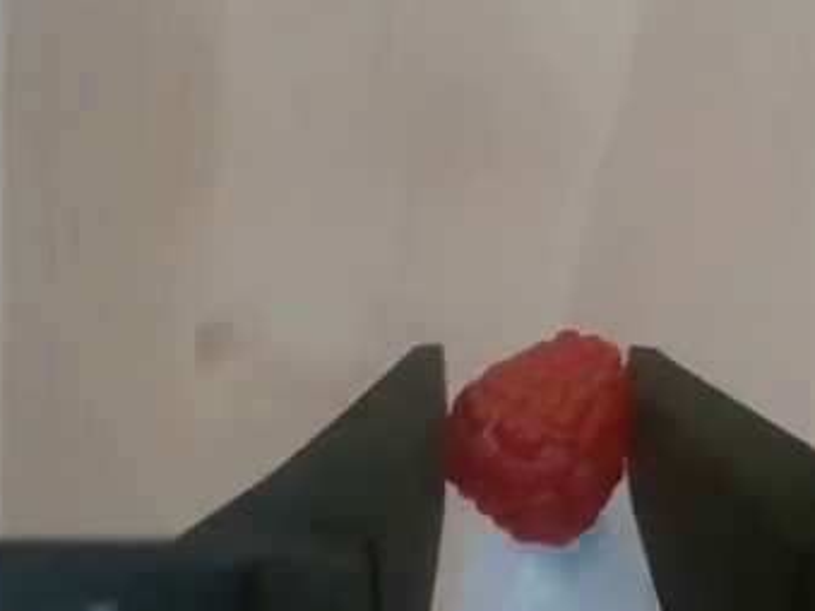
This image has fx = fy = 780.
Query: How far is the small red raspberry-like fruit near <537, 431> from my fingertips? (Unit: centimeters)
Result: 1.8 centimeters
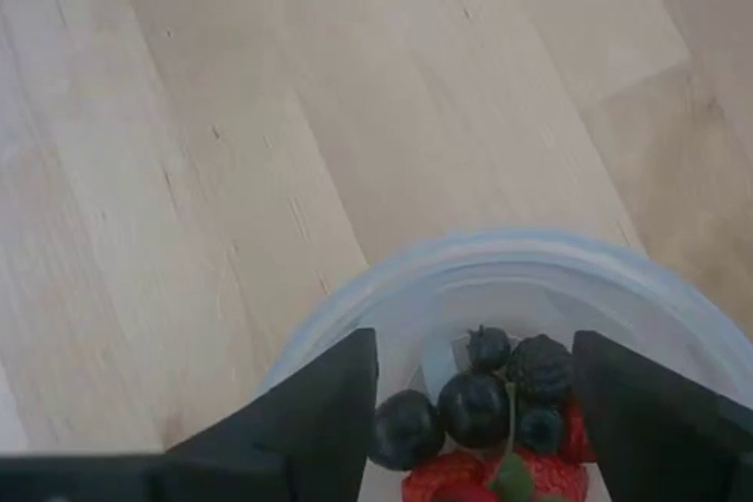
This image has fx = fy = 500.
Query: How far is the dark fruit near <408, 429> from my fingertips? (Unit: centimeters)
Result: 4.5 centimeters
